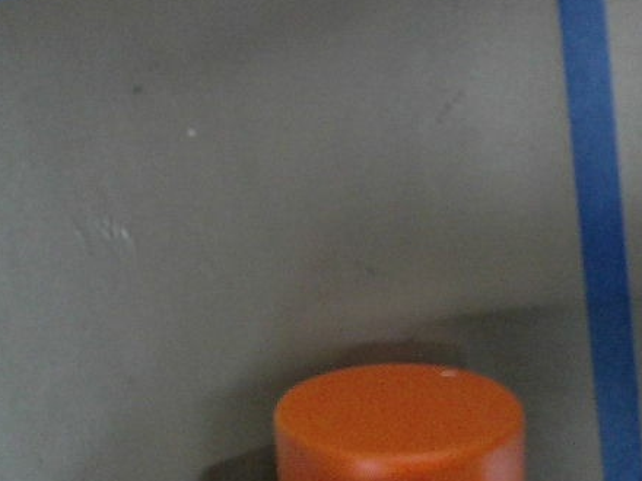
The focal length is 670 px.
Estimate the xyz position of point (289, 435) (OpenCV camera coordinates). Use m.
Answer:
(-0.006, 0.035, 0.120)

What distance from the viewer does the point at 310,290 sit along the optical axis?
147mm

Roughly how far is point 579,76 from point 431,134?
0.113 feet

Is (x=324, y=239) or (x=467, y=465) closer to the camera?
(x=467, y=465)

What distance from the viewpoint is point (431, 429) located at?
119 mm

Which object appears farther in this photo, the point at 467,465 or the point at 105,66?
the point at 105,66

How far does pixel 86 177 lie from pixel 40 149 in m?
0.011

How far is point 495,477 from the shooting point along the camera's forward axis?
115mm

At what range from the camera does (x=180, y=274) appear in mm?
144

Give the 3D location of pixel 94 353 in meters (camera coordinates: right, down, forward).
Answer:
(-0.049, 0.024, 0.145)

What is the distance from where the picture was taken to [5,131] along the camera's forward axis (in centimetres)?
13.7

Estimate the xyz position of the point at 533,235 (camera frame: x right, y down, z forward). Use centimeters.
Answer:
(4.7, -0.1, 15.0)

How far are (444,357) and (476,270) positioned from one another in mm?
21

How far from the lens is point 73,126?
0.138 m

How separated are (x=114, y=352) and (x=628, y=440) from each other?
0.398 ft

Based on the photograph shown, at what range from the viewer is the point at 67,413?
14.6 centimetres

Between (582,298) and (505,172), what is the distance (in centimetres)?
3.4

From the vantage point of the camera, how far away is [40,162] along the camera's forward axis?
138 mm

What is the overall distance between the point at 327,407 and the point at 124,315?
4.9 cm

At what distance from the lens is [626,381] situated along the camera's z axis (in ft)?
0.514

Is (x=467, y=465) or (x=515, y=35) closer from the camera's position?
(x=467, y=465)
